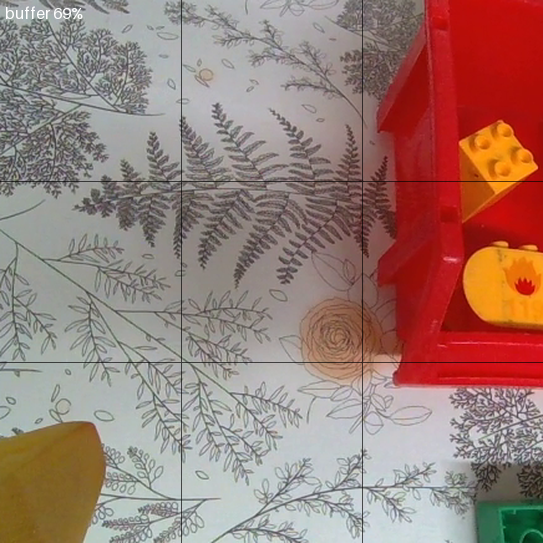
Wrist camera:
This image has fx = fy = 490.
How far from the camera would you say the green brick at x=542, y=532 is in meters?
0.204 m
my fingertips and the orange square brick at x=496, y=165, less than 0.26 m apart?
yes
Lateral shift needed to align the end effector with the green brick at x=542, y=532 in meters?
right by 0.086 m
